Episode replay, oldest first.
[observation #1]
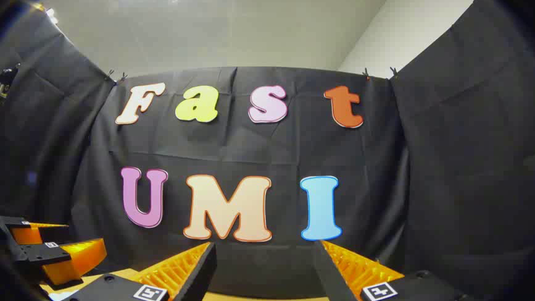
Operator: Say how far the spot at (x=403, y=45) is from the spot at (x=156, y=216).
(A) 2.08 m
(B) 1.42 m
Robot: (A)
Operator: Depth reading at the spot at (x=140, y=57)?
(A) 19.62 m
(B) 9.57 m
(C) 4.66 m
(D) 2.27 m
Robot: (D)
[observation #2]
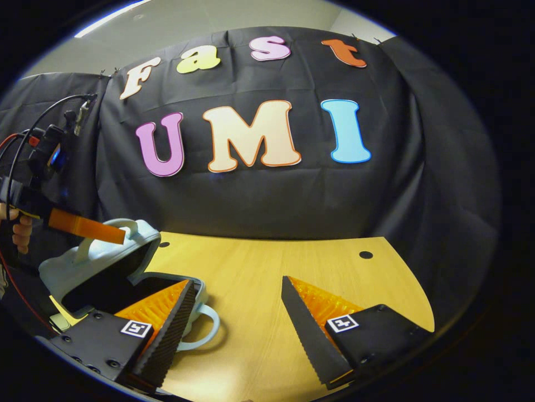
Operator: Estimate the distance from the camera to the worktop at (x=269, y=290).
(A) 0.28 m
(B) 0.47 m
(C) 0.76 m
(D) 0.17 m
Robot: (B)
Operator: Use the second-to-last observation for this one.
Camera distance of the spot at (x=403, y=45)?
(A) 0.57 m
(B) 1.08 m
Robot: (B)
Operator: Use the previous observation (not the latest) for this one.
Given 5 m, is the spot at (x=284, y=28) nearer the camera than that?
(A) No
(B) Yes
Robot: (B)
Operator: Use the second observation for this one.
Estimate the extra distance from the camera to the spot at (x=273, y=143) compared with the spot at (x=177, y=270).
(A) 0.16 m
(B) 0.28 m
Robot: (A)
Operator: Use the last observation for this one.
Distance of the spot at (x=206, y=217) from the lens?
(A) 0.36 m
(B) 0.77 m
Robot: (B)
